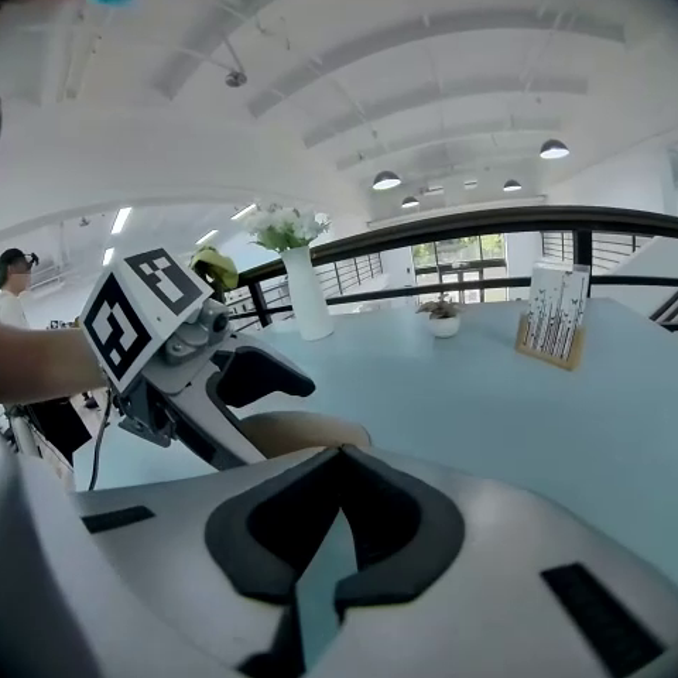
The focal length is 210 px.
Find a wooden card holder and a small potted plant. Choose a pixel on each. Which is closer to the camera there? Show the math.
Wooden card holder: pixel (523, 332), depth ≈ 29.2 cm
Small potted plant: pixel (441, 311), depth ≈ 38.7 cm
Compare the depths: 29.2 < 38.7
Answer: wooden card holder
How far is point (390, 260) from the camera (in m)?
6.168
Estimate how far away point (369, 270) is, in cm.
583.5
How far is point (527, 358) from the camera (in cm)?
27.7
